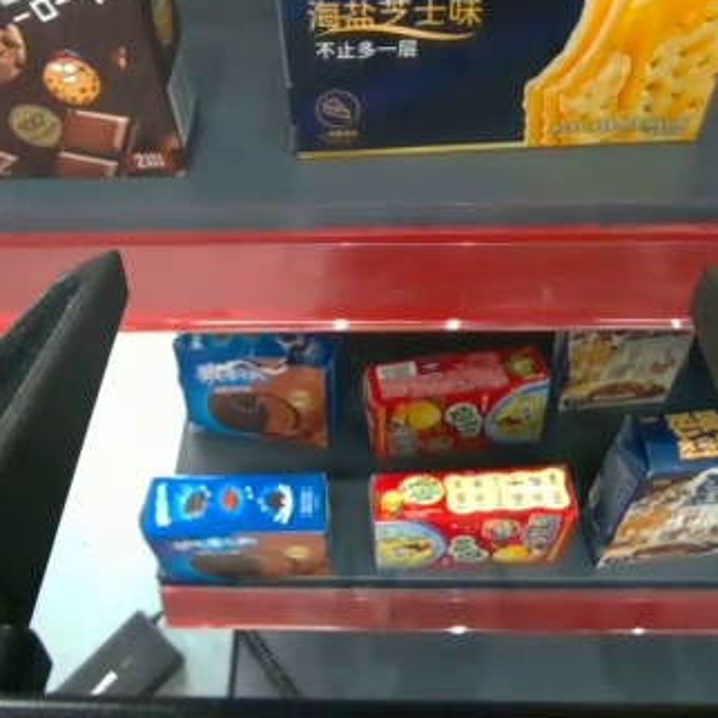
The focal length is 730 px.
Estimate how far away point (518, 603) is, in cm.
55.0
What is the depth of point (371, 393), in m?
0.58
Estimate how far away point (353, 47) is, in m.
0.24
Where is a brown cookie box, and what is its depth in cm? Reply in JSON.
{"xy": [21, 3], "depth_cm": 22.5}
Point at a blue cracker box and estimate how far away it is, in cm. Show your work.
Position in the image: (233, 527)
Edge pixels: (143, 531), (326, 524)
Span in the image = √((326 − 143)² + (531 − 524)²) = 183 px
True span ≈ 12.8 cm
Distance from the camera = focal length × true span / span in the image = 730 × 12.8 / 183 = 51.1 cm
